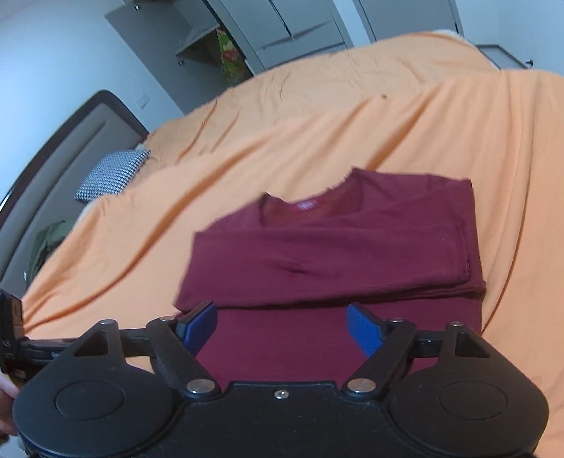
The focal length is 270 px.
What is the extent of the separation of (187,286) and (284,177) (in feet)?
0.831

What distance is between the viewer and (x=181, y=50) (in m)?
2.279

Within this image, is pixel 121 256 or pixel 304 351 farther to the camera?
pixel 121 256

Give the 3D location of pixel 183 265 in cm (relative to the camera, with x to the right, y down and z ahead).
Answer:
(-18.3, 6.7, 49.1)

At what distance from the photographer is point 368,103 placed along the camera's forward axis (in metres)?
0.504

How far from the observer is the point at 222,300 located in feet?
1.219

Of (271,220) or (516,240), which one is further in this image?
(271,220)

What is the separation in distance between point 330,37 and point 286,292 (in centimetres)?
240.7

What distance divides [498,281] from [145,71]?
2.853m

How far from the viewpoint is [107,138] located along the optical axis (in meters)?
1.598

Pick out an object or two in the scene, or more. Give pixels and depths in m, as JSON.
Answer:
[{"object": "padded headboard", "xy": [59, 146], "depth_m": 1.320}, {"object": "black-and-white patterned pillow", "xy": [109, 175], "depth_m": 1.381}]

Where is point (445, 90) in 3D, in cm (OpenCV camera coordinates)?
(31.2, -27.0, 41.5)

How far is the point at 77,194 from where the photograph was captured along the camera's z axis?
54.11 inches

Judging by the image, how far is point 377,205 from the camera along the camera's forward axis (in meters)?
0.360

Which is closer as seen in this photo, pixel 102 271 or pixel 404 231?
pixel 404 231

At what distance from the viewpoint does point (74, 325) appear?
503 millimetres

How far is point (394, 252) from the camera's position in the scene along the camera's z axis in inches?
11.66

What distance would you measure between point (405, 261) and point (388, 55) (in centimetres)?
102.3
